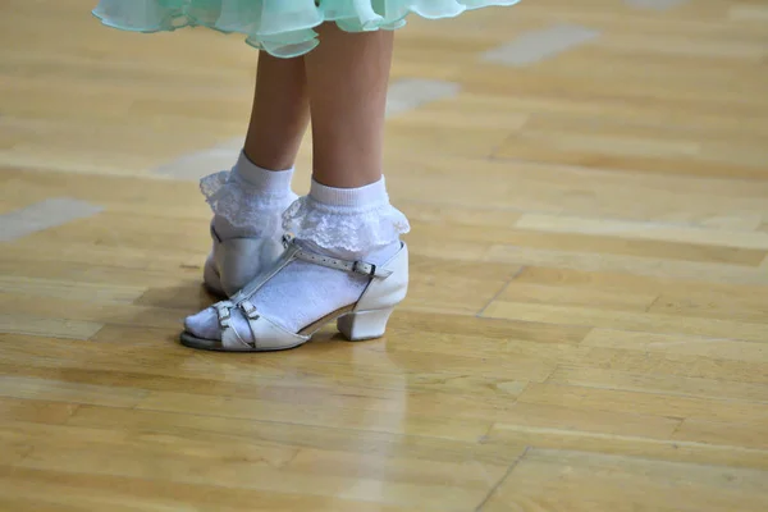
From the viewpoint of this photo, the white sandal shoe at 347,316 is 1.62 metres away.
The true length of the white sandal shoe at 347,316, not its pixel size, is 0.20 metres.
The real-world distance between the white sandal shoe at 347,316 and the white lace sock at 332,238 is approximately 0.08 metres.
